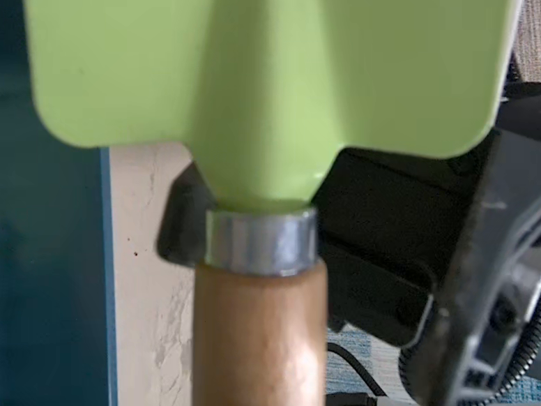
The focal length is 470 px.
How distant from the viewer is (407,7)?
0.059 meters

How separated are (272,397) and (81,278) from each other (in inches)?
6.49

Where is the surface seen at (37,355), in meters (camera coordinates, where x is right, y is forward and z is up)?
(-0.106, 0.220, -0.063)

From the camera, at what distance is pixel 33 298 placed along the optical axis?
21.8cm

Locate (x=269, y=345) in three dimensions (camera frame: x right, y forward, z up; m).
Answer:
(0.000, 0.071, -0.019)

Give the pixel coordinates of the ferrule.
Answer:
(261, 241)

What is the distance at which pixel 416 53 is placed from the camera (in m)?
0.062

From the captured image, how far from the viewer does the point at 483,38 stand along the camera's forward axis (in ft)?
0.197

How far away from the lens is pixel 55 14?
2.34 inches

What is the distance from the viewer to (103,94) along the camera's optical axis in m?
0.065

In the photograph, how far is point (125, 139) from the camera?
6.8 cm

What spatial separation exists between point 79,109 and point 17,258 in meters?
0.180

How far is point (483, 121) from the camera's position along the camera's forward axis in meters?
0.067

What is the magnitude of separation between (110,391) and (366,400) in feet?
1.015
